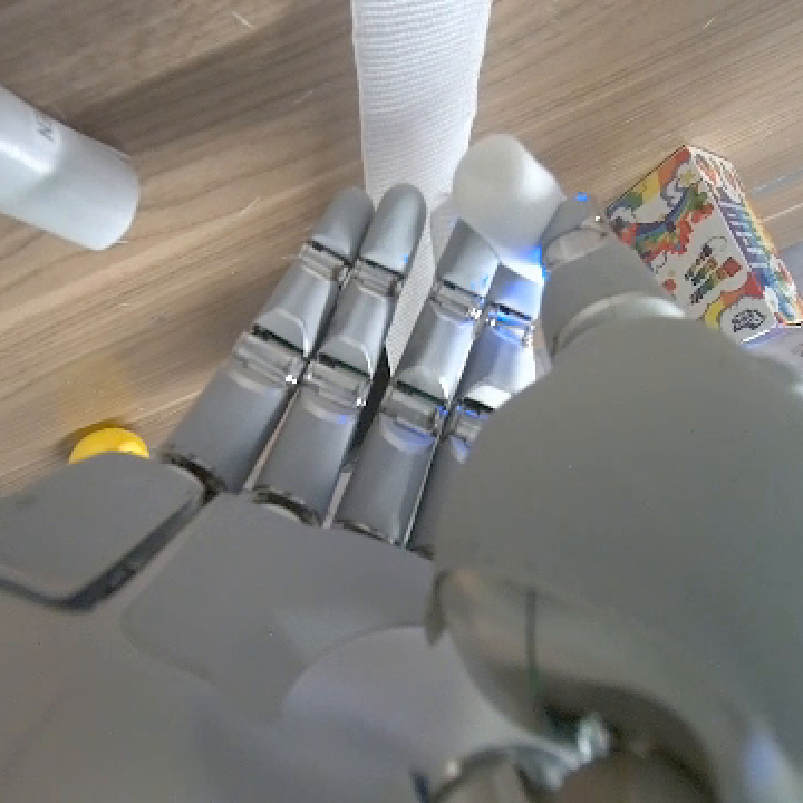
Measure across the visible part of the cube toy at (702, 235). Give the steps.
Actual size: about 12.7 cm
Opposite edges: (651, 172), (780, 329)
Size in pixels = sqrt((780 - 651)^2 + (329 - 172)^2) = 203 px
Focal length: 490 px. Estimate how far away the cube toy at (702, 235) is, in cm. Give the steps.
Distance from the camera = focal length * actual size / size in pixels = 490 * 12.7 / 203 = 30.7 cm
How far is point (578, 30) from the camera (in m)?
0.207
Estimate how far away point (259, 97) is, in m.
0.180
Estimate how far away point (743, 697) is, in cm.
4.2
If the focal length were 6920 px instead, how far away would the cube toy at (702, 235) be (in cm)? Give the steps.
Distance from the camera = focal length * actual size / size in pixels = 6920 * 12.7 / 203 = 432.9 cm
